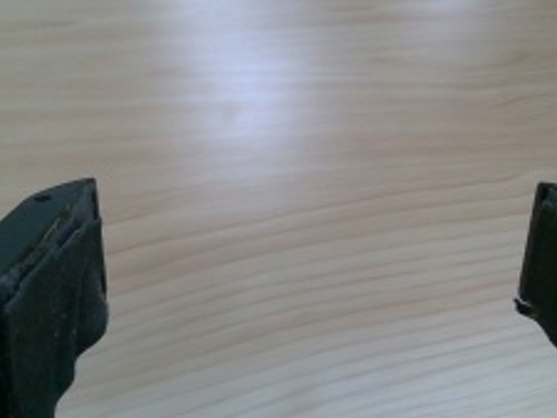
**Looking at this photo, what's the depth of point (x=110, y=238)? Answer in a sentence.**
It's about 181 mm away.

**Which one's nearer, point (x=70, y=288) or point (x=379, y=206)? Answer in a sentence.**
It looks like point (x=70, y=288) is nearer.

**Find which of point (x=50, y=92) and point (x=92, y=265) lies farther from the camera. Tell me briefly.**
Point (x=50, y=92), by depth.

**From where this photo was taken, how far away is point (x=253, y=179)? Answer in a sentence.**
Its depth is about 211 mm.

